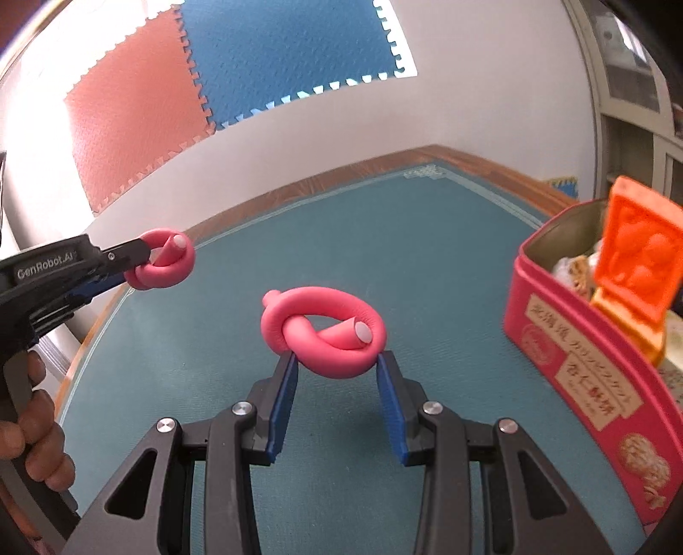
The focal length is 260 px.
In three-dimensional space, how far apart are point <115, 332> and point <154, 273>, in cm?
39.1
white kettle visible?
nope
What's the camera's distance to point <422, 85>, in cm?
51.9
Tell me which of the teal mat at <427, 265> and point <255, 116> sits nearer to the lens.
teal mat at <427, 265>
